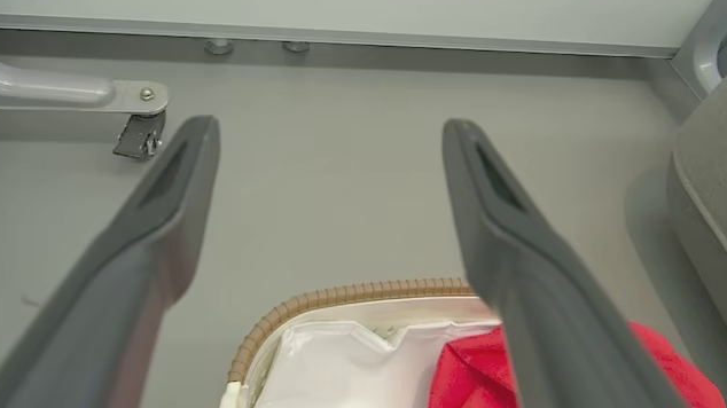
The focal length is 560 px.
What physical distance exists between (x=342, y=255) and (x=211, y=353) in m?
0.16

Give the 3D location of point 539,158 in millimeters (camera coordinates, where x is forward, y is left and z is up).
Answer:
(729, -223, 59)

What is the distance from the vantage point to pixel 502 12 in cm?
70.1

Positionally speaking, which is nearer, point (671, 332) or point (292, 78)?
point (671, 332)

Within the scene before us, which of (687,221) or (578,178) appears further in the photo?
(578,178)

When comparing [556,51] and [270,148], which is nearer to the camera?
[270,148]

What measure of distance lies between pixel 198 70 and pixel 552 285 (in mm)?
700

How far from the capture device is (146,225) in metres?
0.08

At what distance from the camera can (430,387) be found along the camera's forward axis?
43.8cm

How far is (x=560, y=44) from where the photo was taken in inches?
30.12

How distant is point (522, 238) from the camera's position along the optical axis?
83mm

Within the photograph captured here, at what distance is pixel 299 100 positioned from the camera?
709 millimetres

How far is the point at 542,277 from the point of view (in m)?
0.08

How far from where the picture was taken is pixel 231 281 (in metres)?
0.55

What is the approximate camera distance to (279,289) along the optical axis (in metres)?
0.56

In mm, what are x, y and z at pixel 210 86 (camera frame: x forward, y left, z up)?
(695, 196, 150)

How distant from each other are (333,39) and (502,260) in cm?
64.9

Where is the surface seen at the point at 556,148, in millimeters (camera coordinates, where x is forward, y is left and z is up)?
(745, -250, 74)

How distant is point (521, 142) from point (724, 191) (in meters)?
0.25

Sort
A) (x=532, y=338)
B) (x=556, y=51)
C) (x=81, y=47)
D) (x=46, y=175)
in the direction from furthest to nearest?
1. (x=556, y=51)
2. (x=81, y=47)
3. (x=46, y=175)
4. (x=532, y=338)

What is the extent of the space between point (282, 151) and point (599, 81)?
501mm

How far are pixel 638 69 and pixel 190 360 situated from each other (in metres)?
0.78

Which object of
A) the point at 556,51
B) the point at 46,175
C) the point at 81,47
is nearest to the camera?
the point at 46,175
